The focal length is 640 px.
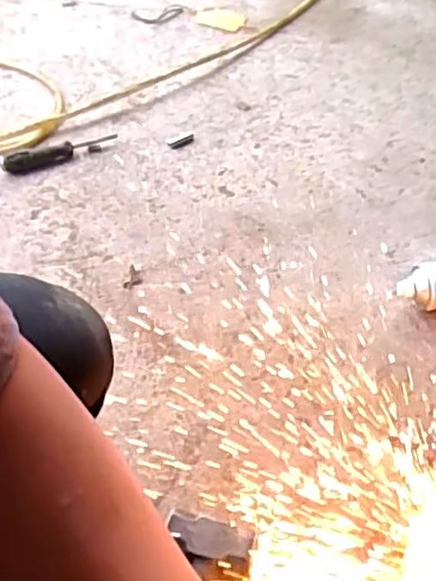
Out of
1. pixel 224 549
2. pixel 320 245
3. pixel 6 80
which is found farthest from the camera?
pixel 6 80

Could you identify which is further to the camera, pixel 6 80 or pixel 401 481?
pixel 6 80

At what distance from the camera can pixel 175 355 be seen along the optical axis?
83.4cm

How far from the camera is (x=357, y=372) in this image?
2.666 feet

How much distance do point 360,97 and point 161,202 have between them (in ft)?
1.510

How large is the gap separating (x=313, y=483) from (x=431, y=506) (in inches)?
5.09

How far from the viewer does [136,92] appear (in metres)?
1.191

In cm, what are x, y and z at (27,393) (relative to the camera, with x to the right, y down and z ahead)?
(-8.7, 4.7, 30.5)

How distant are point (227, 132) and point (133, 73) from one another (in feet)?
0.879

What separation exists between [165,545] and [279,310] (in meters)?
0.572

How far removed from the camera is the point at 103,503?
30.8cm

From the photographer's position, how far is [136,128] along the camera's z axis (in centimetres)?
114.5

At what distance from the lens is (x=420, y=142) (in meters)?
1.102

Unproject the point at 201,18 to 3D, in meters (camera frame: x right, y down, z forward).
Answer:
(-0.036, -0.586, 1.360)

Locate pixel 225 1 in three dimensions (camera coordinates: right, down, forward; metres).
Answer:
(0.016, -0.647, 1.407)

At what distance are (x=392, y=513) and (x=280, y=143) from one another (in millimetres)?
660

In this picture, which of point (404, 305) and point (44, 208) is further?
point (44, 208)

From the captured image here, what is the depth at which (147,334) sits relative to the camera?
854 mm

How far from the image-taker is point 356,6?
1.392 metres

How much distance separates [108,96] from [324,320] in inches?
24.50

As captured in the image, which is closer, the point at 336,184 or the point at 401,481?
the point at 401,481

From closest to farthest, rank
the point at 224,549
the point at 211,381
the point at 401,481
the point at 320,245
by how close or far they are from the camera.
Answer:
the point at 224,549 < the point at 401,481 < the point at 211,381 < the point at 320,245

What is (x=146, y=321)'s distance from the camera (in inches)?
34.16
